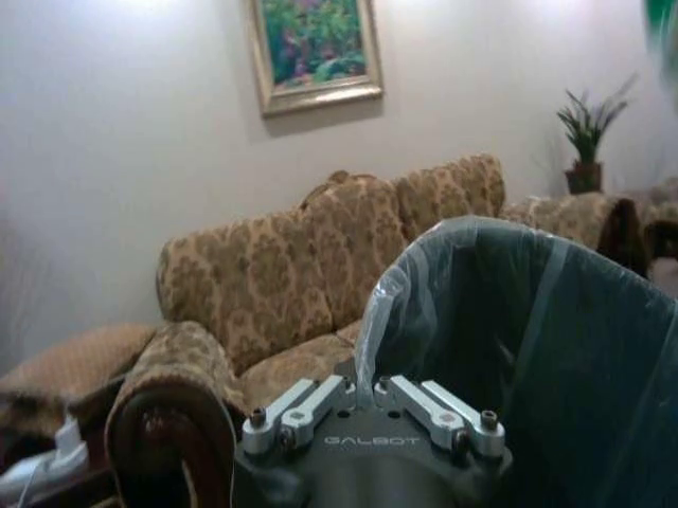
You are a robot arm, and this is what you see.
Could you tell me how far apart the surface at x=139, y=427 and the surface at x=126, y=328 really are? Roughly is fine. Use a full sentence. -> Between the surface at x=139, y=427 and the surface at x=126, y=328, the distance is 64 cm.
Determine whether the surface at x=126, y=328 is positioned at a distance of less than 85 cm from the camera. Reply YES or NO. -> NO
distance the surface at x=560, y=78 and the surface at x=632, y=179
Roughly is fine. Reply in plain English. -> Straight-line distance, the surface at x=560, y=78 to the surface at x=632, y=179: 105 cm.
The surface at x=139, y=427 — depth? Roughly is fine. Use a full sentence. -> Looking through the camera, the surface at x=139, y=427 is about 97 cm away.
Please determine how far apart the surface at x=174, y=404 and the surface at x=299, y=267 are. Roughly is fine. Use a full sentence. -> Measured point to point, the surface at x=174, y=404 and the surface at x=299, y=267 are 82 cm apart.
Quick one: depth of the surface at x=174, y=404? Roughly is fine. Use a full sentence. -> Measured from the camera, the surface at x=174, y=404 is 101 cm away.
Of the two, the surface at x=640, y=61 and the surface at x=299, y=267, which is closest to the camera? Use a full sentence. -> Of the surface at x=640, y=61 and the surface at x=299, y=267, the camera is closer to the surface at x=299, y=267.
